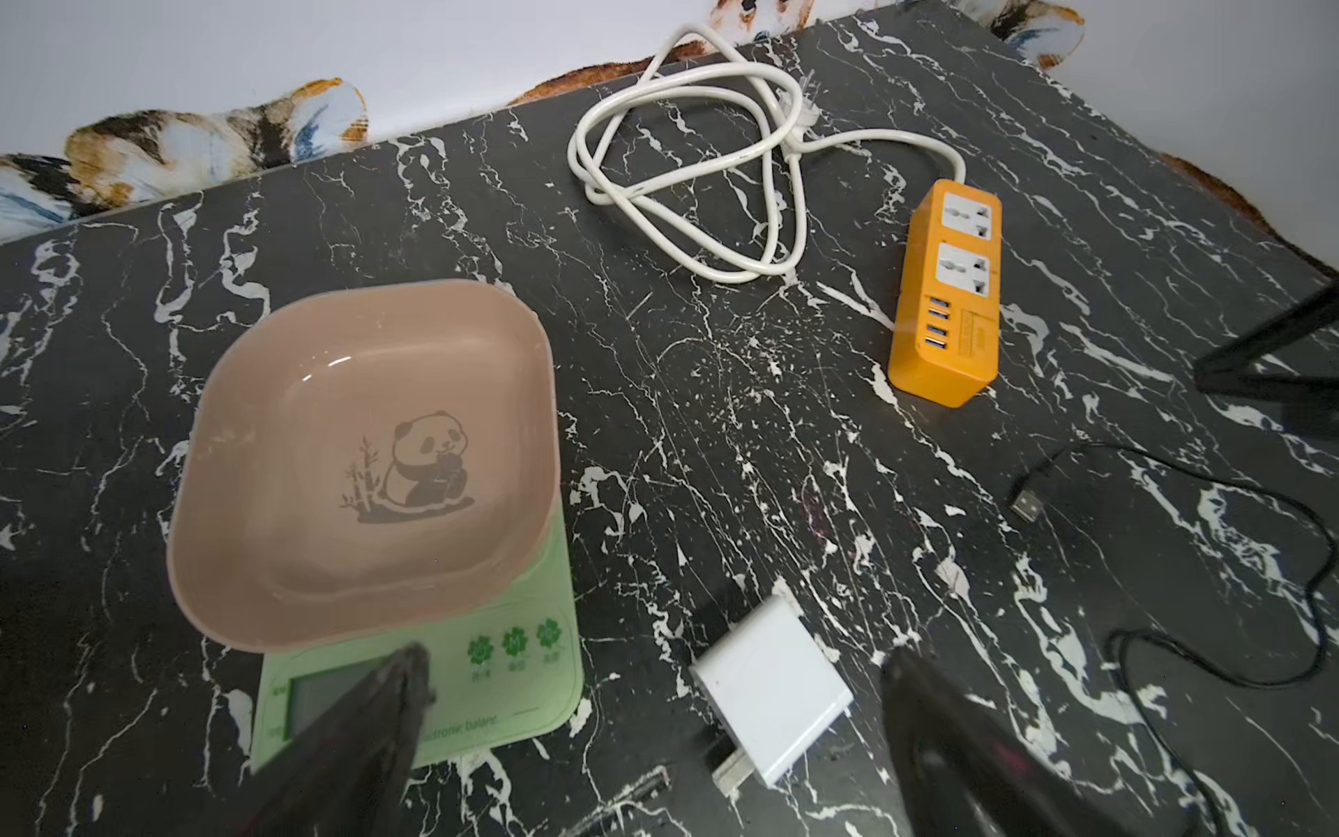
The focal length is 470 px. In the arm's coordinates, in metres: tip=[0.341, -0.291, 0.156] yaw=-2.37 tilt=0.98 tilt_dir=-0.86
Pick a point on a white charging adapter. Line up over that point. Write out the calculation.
White charging adapter: at (774, 687)
Going straight down, the gripper lands at: (631, 681)
Gap right in the picture: about 0.059 m
Gap up in the picture: about -0.002 m
Picture right, in the arm's axes = (cos(yaw), sin(yaw)) = (cos(-2.37), sin(-2.37)) = (-0.717, -0.697)
Picture up, in the arm's axes = (-sin(yaw), cos(yaw)) = (0.697, -0.717)
Move = gap right * picture right + gap up * picture up = 0.059 * (-0.717, -0.697) + (-0.002) * (0.697, -0.717) = (-0.044, -0.040) m
Goal = tip + move = (0.341, -0.291) + (-0.044, -0.040) = (0.297, -0.331) m
Distance to move = sqrt((-0.044)^2 + (-0.040)^2) = 0.059 m
Lined up before moving (within 0.02 m)? 0.059 >= 0.02, so no
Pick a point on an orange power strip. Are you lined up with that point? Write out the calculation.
Orange power strip: at (946, 338)
Going straight down, the gripper lands at: (631, 681)
Gap right in the picture: about 0.183 m
Gap up in the picture: about 0.168 m
Picture right, in the arm's axes = (cos(yaw), sin(yaw)) = (cos(-2.37), sin(-2.37)) = (-0.717, -0.697)
Picture up, in the arm's axes = (-sin(yaw), cos(yaw)) = (0.697, -0.717)
Move = gap right * picture right + gap up * picture up = 0.183 * (-0.717, -0.697) + 0.168 * (0.697, -0.717) = (-0.014, -0.248) m
Goal = tip + move = (0.341, -0.291) + (-0.014, -0.248) = (0.327, -0.539) m
Distance to move = sqrt((-0.014)^2 + (-0.248)^2) = 0.248 m
Lined up (within 0.02 m)? 0.248 >= 0.02, so no
